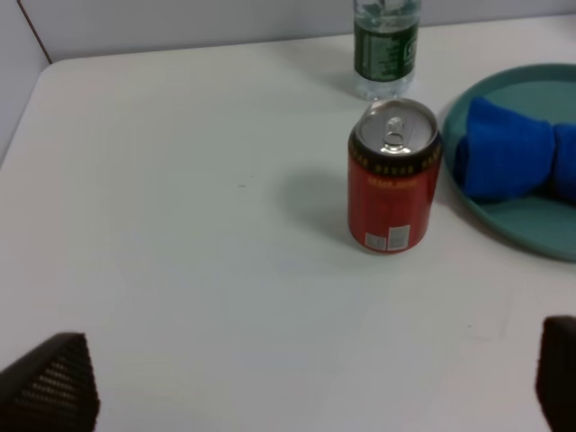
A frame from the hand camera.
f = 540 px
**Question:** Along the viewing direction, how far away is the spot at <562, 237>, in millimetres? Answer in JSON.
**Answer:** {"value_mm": 463}

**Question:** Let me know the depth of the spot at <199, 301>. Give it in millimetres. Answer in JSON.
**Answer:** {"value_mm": 439}

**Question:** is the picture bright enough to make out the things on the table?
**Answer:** yes, bright enough

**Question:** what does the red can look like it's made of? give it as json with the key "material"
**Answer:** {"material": "metal"}

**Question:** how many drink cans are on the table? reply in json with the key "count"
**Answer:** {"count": 1}

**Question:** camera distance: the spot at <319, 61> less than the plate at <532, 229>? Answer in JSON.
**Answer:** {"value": false}

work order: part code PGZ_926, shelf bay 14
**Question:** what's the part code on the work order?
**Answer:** PGZ_926

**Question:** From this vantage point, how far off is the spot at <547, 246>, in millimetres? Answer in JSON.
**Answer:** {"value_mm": 444}

